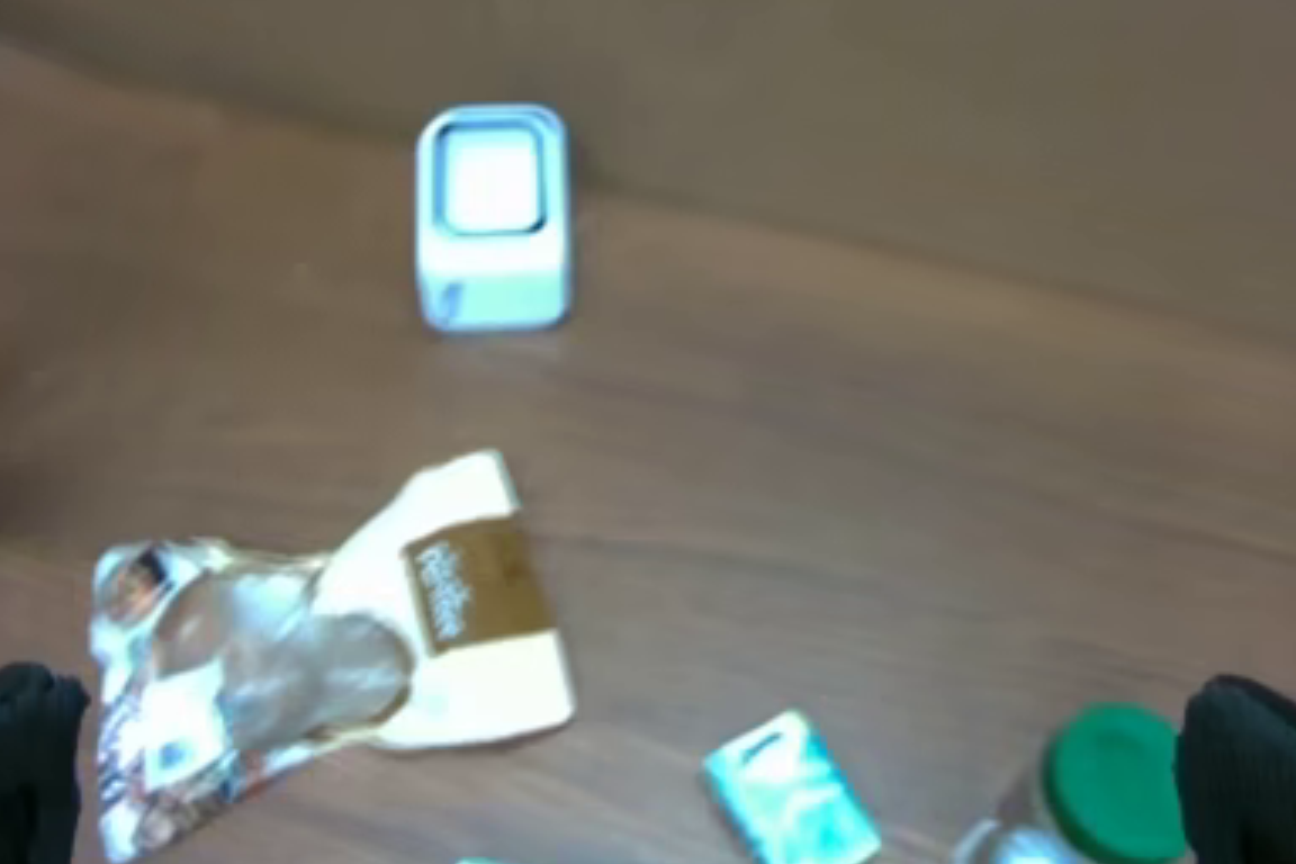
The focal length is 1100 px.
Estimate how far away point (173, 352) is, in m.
0.704
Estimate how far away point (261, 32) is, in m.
0.798
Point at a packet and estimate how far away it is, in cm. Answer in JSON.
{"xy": [278, 656], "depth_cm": 53.8}
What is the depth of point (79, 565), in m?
0.606
